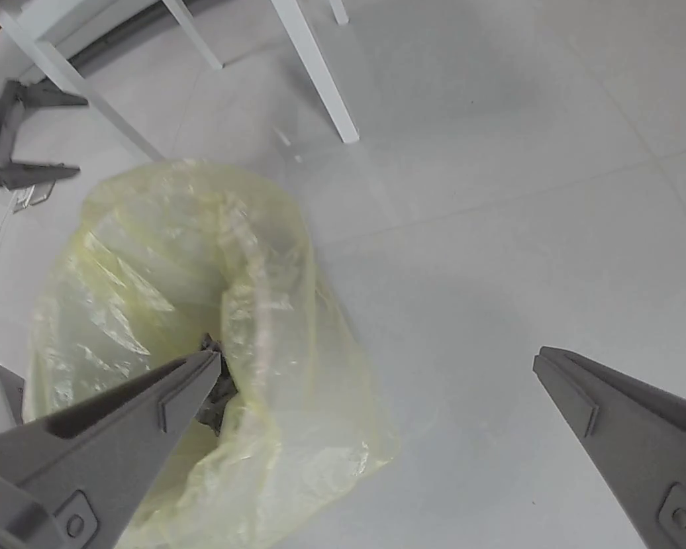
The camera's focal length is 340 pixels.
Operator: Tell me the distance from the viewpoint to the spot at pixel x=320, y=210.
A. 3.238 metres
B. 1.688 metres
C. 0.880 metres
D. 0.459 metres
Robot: D. 0.459 metres
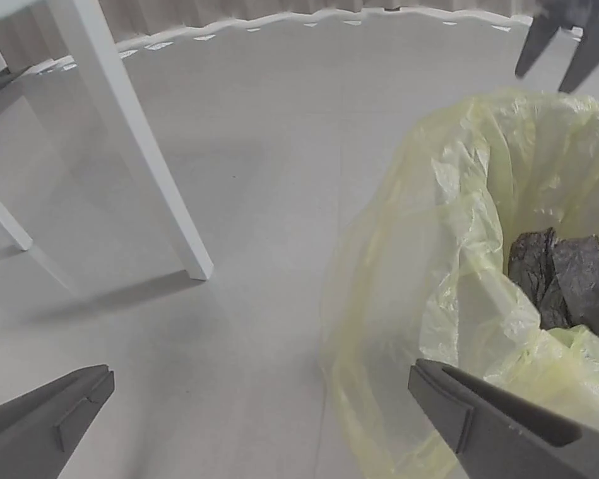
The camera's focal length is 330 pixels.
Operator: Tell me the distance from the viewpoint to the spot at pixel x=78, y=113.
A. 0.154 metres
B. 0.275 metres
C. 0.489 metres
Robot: C. 0.489 metres
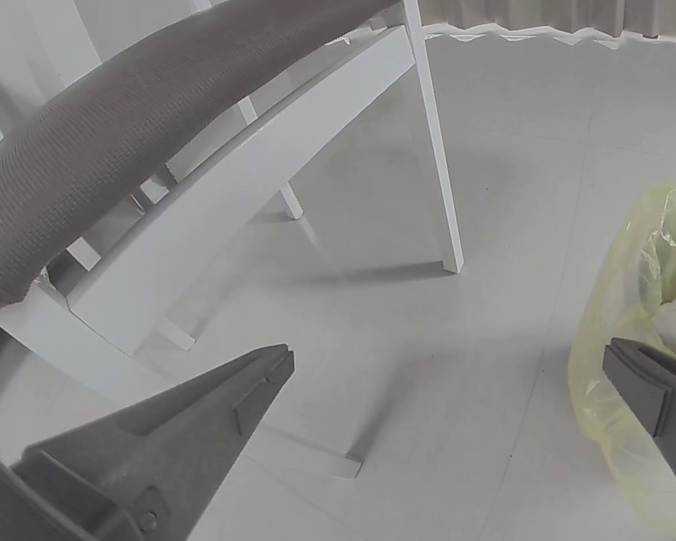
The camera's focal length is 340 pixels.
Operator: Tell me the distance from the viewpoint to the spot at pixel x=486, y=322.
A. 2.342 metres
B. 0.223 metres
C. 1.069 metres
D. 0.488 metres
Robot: D. 0.488 metres
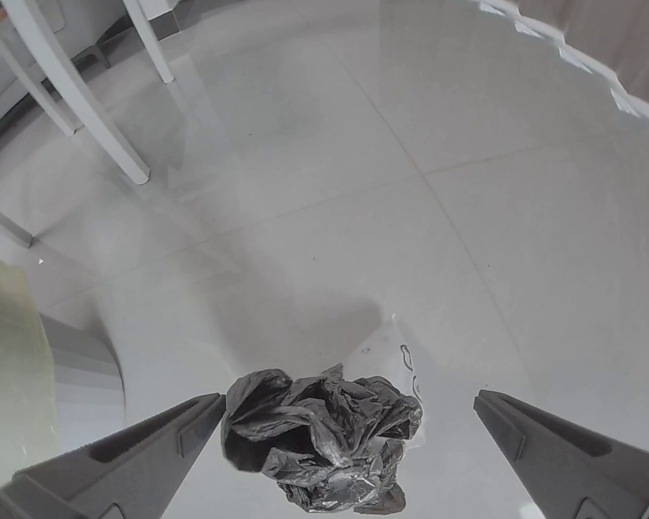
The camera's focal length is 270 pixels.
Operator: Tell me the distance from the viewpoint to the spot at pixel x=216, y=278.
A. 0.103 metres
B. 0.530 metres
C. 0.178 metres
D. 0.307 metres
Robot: D. 0.307 metres
